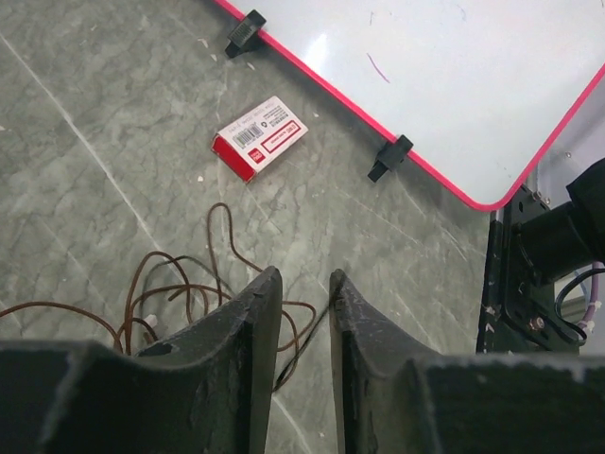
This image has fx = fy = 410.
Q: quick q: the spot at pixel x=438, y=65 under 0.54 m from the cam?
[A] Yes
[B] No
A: [A]
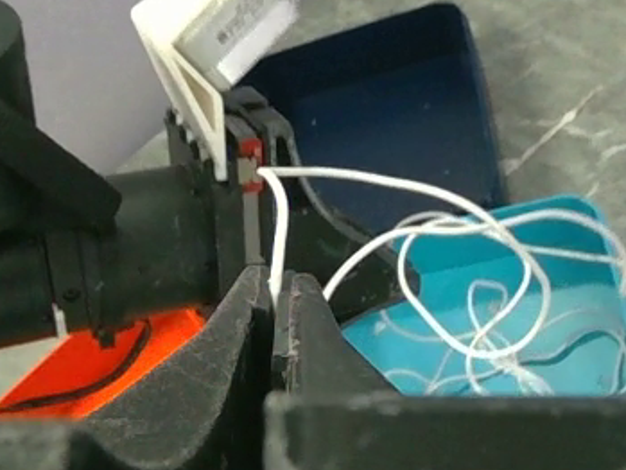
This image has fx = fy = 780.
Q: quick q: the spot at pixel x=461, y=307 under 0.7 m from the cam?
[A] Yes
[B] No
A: [A]
